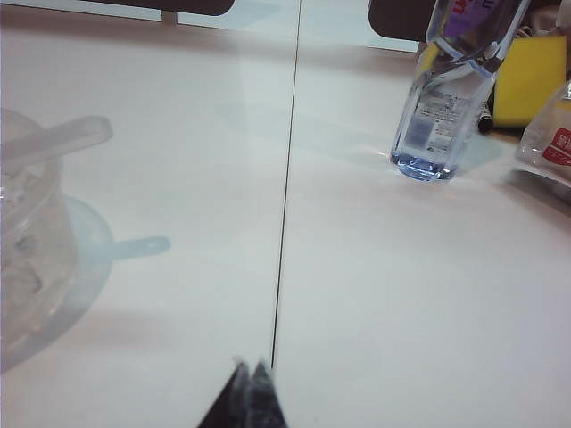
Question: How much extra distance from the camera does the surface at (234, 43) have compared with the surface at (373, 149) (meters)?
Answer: 0.192

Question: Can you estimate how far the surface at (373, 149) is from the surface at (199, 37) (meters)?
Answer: 0.348

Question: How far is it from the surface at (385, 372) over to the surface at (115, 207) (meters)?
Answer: 0.217

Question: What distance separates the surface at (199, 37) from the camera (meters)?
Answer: 0.597

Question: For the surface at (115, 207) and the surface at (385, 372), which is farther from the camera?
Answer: surface at (115, 207)

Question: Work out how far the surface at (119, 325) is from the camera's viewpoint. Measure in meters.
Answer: 0.226

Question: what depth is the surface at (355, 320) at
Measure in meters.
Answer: 0.244

